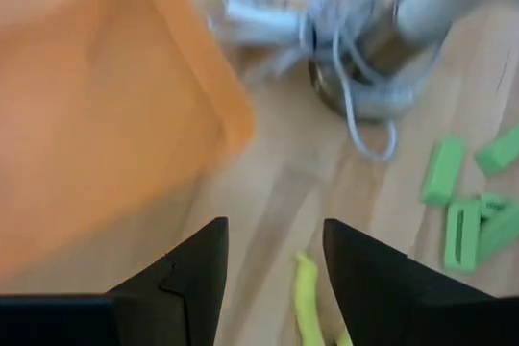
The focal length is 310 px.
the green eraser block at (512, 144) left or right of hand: right
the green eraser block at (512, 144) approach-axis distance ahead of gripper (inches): 6.5
